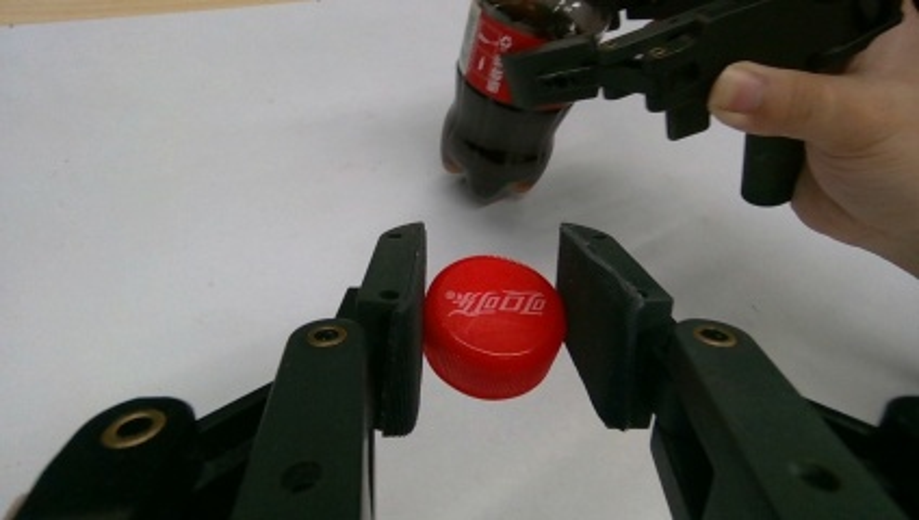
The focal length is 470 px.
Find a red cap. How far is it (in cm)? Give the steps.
Position in the image: (493, 302)
Edge pixels: (495, 258), (495, 397)
Span in the image = 397 - 258 = 139 px
Actual span: about 3.0 cm
Depth = focal length * actual span / span in the image = 470 * 3.0 / 139 = 10.1 cm
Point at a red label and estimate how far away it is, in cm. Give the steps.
Position in the image: (495, 37)
Edge pixels: (474, 85), (507, 26)
Span in the image = sqrt((507 - 474)^2 + (85 - 26)^2) = 68 px
Actual span: about 2.8 cm
Depth = focal length * actual span / span in the image = 470 * 2.8 / 68 = 19.4 cm
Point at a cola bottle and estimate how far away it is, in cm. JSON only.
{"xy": [499, 135], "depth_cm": 22.9}
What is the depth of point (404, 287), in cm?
8.4
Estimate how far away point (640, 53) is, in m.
0.169
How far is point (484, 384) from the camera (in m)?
0.092
